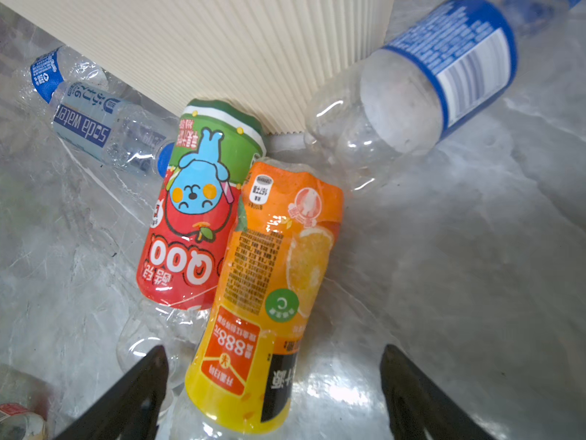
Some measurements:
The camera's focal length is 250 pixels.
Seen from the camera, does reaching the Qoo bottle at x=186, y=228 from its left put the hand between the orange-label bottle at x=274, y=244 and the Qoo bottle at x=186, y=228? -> no
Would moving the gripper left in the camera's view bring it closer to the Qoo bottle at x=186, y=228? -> yes
